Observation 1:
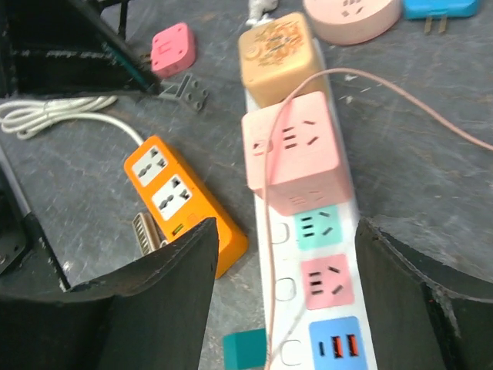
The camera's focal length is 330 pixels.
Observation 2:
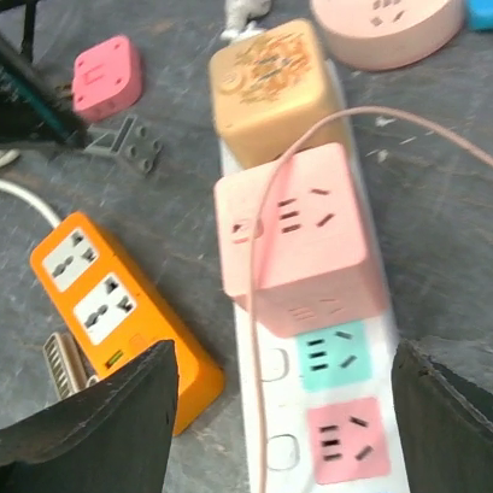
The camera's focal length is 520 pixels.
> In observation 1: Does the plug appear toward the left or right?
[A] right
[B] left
A
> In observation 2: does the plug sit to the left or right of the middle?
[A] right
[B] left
A
